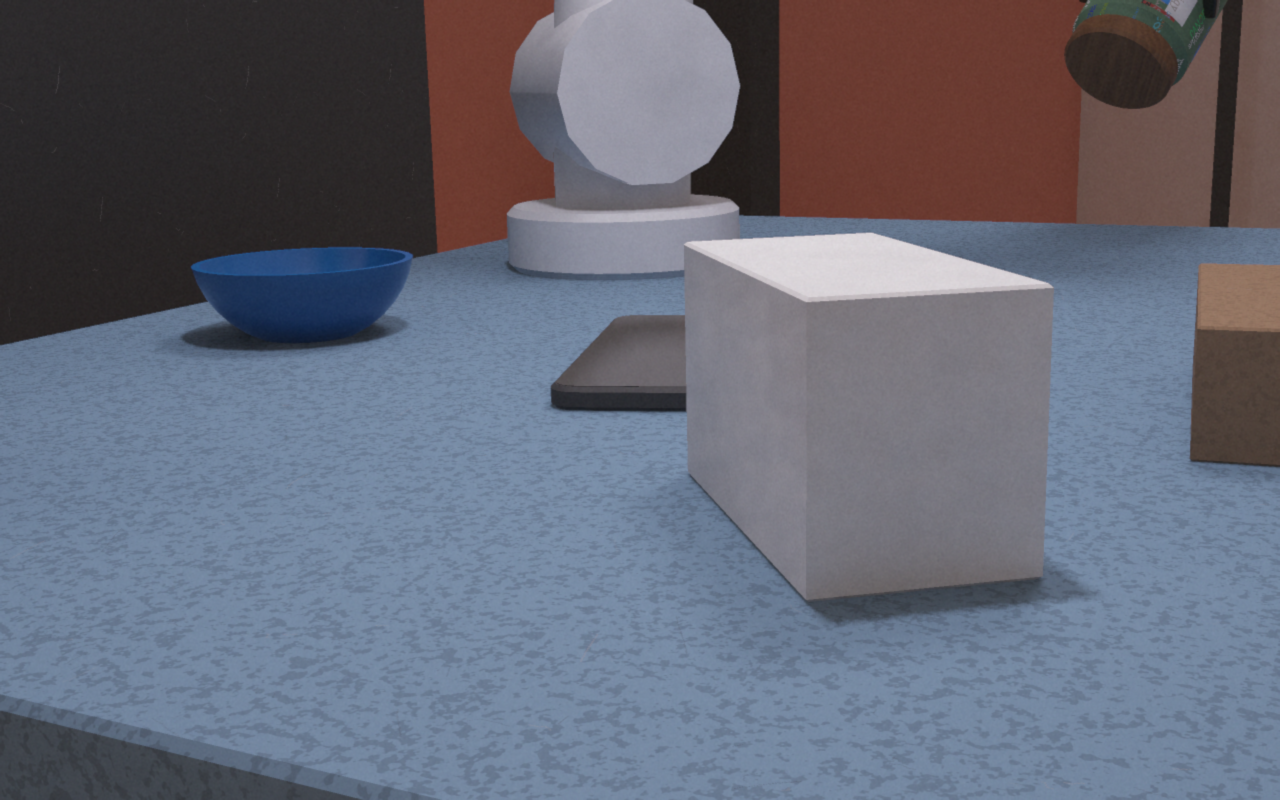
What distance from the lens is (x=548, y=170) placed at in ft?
10.67

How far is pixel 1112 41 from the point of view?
2.875 ft

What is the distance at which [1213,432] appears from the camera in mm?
398

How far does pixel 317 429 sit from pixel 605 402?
0.09 meters

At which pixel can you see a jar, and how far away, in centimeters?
(1135, 48), 87.0 centimeters

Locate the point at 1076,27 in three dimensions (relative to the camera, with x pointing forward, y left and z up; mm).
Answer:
(909, -271, 231)

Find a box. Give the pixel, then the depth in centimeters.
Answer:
[870, 410], 29.7 centimeters

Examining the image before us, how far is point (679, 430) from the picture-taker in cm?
45.1

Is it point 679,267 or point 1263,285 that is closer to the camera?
point 1263,285

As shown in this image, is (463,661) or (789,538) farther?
(789,538)

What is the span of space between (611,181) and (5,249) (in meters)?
0.36

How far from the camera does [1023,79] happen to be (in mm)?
4013

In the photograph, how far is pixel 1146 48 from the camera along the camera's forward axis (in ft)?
2.84

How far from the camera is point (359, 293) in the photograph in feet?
1.96

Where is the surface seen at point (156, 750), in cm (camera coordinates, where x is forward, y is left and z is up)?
(24.9, 8.2, -6.0)

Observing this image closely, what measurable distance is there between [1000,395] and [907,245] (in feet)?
0.25

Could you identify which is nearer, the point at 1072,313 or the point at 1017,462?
the point at 1017,462

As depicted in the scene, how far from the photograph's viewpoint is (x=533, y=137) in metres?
0.84

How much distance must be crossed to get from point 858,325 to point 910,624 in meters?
0.06
